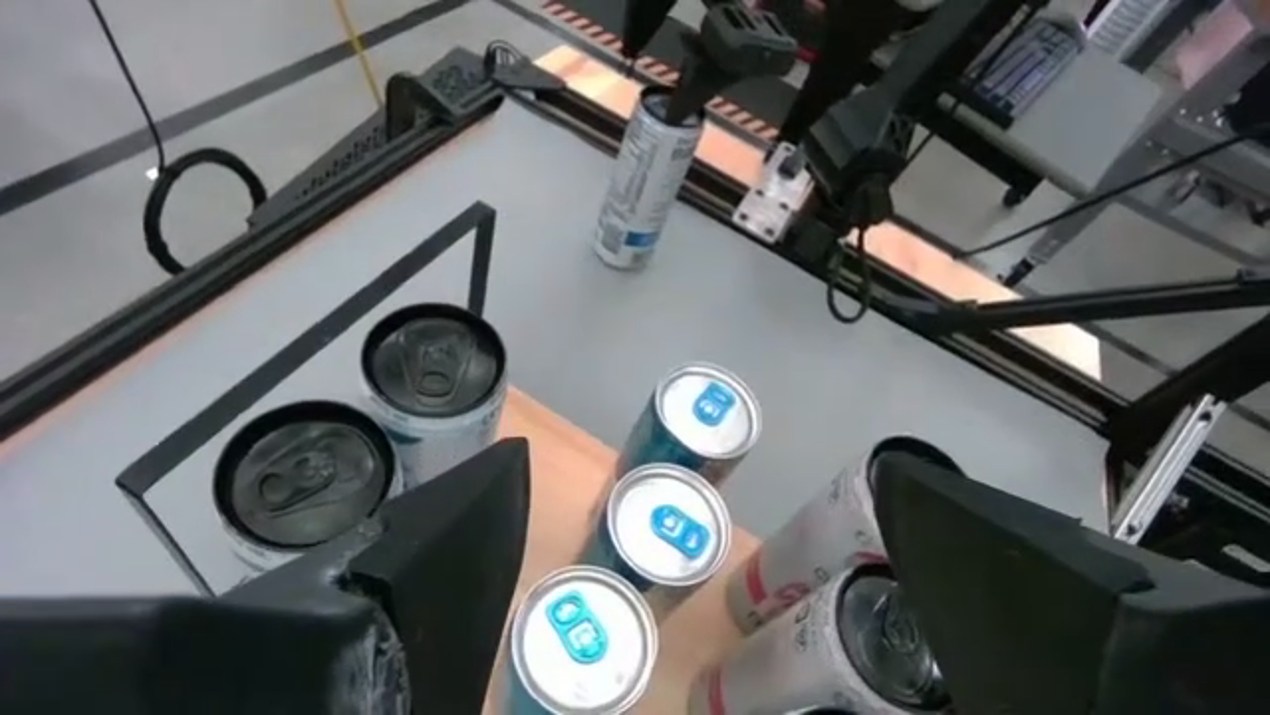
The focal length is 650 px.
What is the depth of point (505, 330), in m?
0.51
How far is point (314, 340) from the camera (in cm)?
25.9
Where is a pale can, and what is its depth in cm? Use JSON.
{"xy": [826, 539], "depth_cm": 30.2}
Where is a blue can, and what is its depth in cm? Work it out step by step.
Position in the image: (699, 426)
Edges: (646, 408), (739, 462)
Span in the image = sqrt((739 - 646)^2 + (462 - 408)^2) = 108 px
Real span ≈ 4.9 cm
Depth = focal length * real span / span in the image = 650 * 4.9 / 108 = 29.5 cm
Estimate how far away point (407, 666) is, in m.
0.07
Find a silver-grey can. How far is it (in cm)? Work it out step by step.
Position in the image: (659, 145)
Edges: (613, 167), (677, 191)
Span in the image = sqrt((677 - 613)^2 + (191 - 167)^2) = 68 px
Real span ≈ 5.5 cm
Depth = focal length * real span / span in the image = 650 * 5.5 / 68 = 52.6 cm
